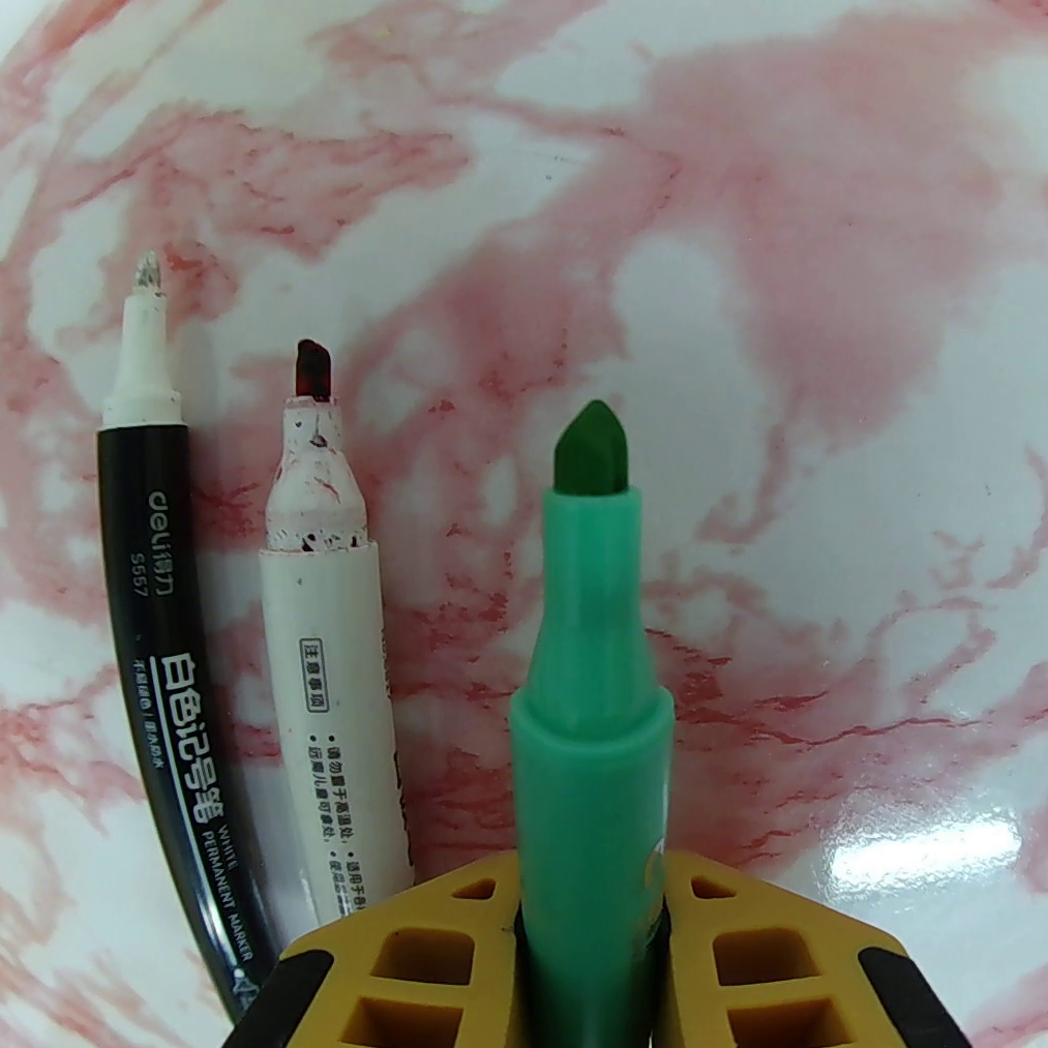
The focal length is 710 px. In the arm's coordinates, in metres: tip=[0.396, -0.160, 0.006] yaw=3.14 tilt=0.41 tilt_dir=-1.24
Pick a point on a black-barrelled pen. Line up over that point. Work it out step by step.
Black-barrelled pen: pixel (145, 579)
Going straight down, the gripper lands at: (554, 855)
Error right in the picture: about -0.055 m
Error up in the picture: about 0.040 m
Picture right, in the arm's axes = (cos(yaw), sin(yaw)) = (cos(3.14), sin(3.14)) = (-1.000, 0.002)
Picture up, in the arm's axes = (-sin(yaw), cos(yaw)) = (-0.002, -1.000)
Move = error right * picture right + error up * picture up = -0.055 * (-1.000, 0.002) + 0.040 * (-0.002, -1.000) = (0.055, -0.040) m
Target = tip + move = (0.396, -0.160) + (0.055, -0.040) = (0.451, -0.200) m
Length of the move = sqrt(0.055^2 + (-0.040)^2) = 0.068 m
Lined up already (within 0.02 m)? 0.068 >= 0.02, so no
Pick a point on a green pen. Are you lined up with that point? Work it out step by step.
Green pen: pixel (590, 621)
Going straight down, the gripper lands at: (554, 855)
Error right in the picture: about 0.008 m
Error up in the picture: about 0.042 m
Picture right, in the arm's axes = (cos(yaw), sin(yaw)) = (cos(3.14), sin(3.14)) = (-1.000, 0.002)
Picture up, in the arm's axes = (-sin(yaw), cos(yaw)) = (-0.002, -1.000)
Move = error right * picture right + error up * picture up = 0.008 * (-1.000, 0.002) + 0.042 * (-0.002, -1.000) = (-0.008, -0.042) m
Target = tip + move = (0.396, -0.160) + (-0.008, -0.042) = (0.388, -0.202) m
Length of the move = sqrt((-0.008)^2 + (-0.042)^2) = 0.043 m
Lined up (within 0.02 m)? 0.043 >= 0.02, so no
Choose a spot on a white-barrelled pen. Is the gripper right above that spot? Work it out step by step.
White-barrelled pen: pixel (326, 621)
Going straight down, the gripper lands at: (554, 855)
Error right in the picture: about -0.026 m
Error up in the picture: about 0.036 m
Picture right, in the arm's axes = (cos(yaw), sin(yaw)) = (cos(3.14), sin(3.14)) = (-1.000, 0.002)
Picture up, in the arm's axes = (-sin(yaw), cos(yaw)) = (-0.002, -1.000)
Move = error right * picture right + error up * picture up = -0.026 * (-1.000, 0.002) + 0.036 * (-0.002, -1.000) = (0.026, -0.036) m
Target = tip + move = (0.396, -0.160) + (0.026, -0.036) = (0.422, -0.196) m
Length of the move = sqrt(0.026^2 + (-0.036)^2) = 0.044 m
Lined up (within 0.02 m)? 0.044 >= 0.02, so no
